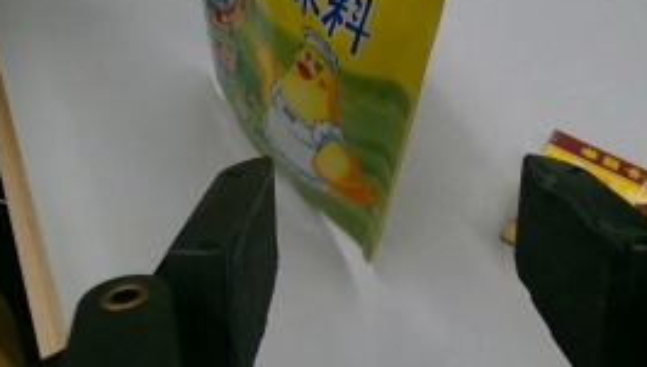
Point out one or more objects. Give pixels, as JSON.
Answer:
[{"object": "pouch", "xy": [336, 23]}]

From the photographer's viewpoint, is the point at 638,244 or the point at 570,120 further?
the point at 570,120

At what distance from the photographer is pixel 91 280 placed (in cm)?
24.4

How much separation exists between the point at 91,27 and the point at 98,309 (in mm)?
302

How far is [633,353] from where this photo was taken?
72mm

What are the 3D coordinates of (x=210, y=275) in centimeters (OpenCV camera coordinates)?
(-1.5, 1.2, 7.1)

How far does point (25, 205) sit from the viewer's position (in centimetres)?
26.7

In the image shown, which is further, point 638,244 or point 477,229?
point 477,229

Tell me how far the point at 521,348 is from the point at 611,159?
0.334ft

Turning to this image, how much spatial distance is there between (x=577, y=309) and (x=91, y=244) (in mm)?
228

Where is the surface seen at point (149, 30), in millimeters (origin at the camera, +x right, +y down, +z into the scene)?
(-105, -93, 323)

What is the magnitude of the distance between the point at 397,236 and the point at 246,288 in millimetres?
182

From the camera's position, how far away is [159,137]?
0.28m

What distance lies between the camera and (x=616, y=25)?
32.9 cm

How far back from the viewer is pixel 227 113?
291 millimetres

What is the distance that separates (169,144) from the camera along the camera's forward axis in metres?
0.28

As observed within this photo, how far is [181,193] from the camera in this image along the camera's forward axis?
26.6 cm

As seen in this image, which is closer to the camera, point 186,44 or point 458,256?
point 458,256
